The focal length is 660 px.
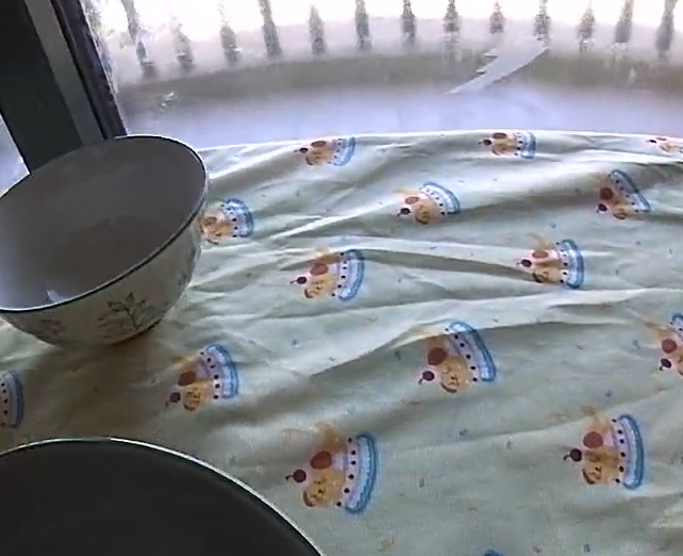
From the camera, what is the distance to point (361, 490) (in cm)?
25.5

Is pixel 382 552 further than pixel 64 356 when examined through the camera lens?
No

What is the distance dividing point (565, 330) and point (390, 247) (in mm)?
102

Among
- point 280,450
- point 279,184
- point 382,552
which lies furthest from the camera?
point 279,184

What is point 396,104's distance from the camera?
2.091 ft

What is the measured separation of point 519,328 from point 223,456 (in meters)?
0.150

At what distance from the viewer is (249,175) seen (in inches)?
16.12

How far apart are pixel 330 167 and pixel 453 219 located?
0.088 meters

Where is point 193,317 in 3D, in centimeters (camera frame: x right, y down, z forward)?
(-7.6, 1.9, 33.3)

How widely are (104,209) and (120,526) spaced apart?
9.80 inches

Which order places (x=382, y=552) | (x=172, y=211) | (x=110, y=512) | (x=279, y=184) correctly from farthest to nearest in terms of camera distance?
(x=279, y=184), (x=172, y=211), (x=382, y=552), (x=110, y=512)

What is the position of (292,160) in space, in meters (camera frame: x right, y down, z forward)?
(-0.031, -0.076, 0.415)

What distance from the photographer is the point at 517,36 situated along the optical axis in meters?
0.581

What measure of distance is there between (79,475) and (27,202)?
253 millimetres

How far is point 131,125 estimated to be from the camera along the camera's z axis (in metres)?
0.654

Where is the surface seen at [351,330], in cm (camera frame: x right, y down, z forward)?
(0.5, 2.5, 31.4)

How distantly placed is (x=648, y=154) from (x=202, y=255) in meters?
0.288

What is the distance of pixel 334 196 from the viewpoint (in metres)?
0.390

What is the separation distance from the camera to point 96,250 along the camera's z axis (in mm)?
333

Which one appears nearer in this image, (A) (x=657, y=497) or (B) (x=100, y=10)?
(A) (x=657, y=497)

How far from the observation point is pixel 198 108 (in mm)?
642

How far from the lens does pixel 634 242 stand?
1.140ft
